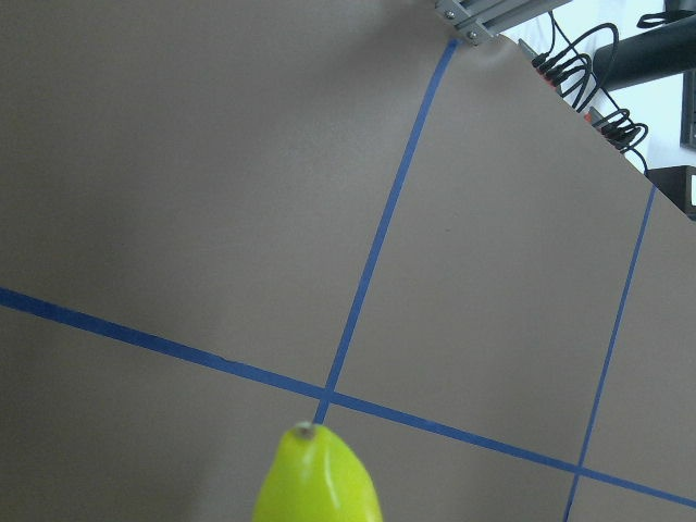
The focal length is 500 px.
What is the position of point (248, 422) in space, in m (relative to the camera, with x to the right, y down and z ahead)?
(-0.079, 0.126, 0.399)

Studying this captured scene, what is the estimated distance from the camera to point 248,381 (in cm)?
39.7

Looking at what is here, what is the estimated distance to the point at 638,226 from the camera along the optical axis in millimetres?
681

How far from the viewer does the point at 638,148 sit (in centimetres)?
86.0

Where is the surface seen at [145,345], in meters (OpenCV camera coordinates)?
(-0.143, 0.058, 0.356)

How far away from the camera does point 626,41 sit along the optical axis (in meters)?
0.748

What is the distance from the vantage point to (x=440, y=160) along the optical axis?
492 millimetres

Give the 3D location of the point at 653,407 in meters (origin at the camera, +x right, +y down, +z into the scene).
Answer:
(0.436, 0.206, 0.719)

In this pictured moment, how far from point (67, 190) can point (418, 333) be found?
317 mm

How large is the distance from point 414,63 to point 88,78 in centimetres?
27.9

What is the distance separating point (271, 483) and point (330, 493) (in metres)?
0.019

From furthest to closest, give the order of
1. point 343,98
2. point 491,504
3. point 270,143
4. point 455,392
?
point 491,504 > point 455,392 > point 343,98 > point 270,143

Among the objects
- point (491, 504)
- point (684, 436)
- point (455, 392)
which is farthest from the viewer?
point (684, 436)

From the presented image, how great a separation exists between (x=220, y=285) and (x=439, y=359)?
0.775 ft

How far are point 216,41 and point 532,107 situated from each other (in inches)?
13.87

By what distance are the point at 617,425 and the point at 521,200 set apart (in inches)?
13.87

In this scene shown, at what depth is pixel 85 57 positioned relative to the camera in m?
0.329

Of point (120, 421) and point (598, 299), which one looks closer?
point (120, 421)

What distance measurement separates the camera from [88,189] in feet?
1.094

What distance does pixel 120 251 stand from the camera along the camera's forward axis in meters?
0.345

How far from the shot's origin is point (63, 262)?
328 millimetres

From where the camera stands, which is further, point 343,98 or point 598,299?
point 598,299

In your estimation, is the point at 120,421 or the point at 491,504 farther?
the point at 491,504
